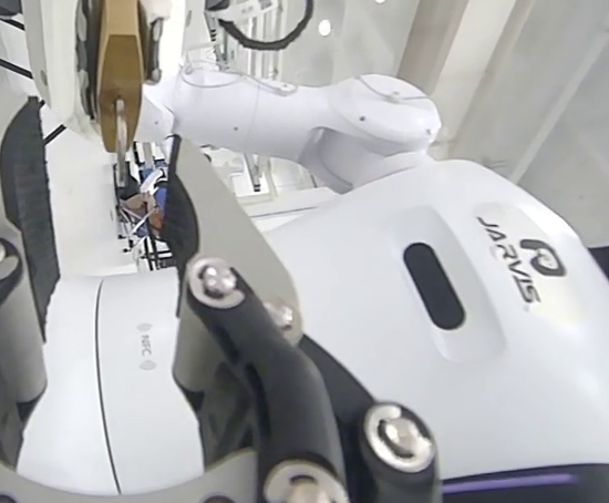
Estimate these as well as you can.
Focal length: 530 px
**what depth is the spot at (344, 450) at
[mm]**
82 mm.

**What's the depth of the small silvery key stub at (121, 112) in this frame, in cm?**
12.7 cm.

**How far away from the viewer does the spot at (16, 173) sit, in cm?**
9.7 cm.

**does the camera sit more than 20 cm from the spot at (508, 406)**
Yes.

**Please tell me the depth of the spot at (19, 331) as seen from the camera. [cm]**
8.0 cm.

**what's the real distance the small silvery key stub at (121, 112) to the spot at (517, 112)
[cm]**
552.5 cm.

